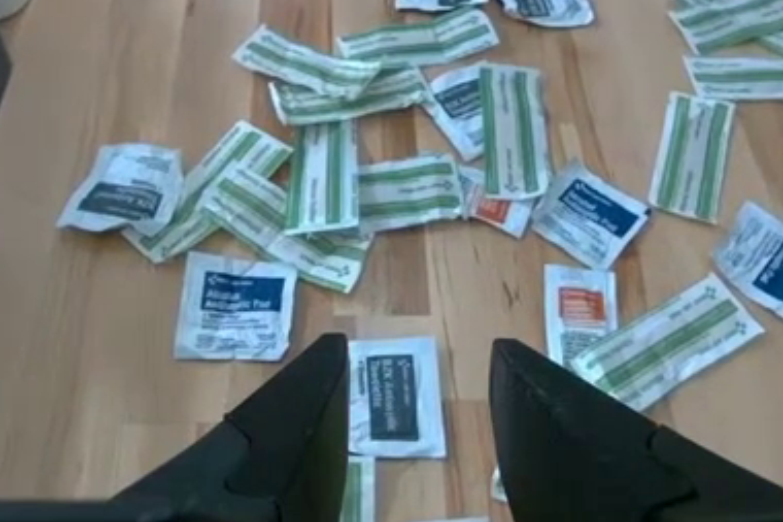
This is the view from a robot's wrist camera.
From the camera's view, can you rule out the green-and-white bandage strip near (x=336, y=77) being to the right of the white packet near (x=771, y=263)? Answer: Yes.
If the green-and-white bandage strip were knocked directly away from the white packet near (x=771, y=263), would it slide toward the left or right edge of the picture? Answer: Left.
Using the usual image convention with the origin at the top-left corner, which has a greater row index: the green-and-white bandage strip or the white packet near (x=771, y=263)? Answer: The white packet.
